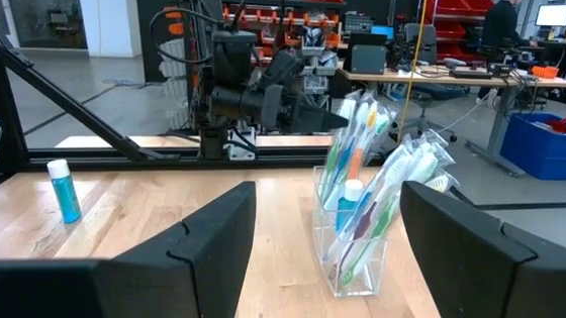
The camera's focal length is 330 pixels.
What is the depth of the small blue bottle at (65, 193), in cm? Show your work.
Physical span ≈ 9.6 cm
Opposite edges: (55, 160), (74, 222)
Apparent span = √((74 - 55)² + (222 - 160)²) = 65 px
Depth = focal length × physical span / apparent span = 330 × 9.6 / 65 = 48.7 cm
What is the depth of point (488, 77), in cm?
237.8
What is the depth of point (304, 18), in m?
2.120
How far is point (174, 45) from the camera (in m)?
2.508
